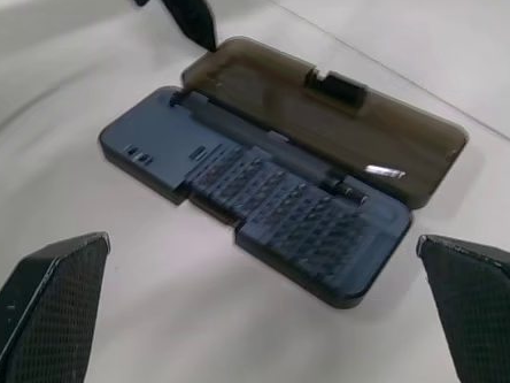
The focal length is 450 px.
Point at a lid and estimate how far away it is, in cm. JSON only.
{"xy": [402, 148], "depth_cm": 30.1}
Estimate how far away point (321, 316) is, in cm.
23.8
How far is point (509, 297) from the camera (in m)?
0.072
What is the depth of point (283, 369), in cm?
22.1
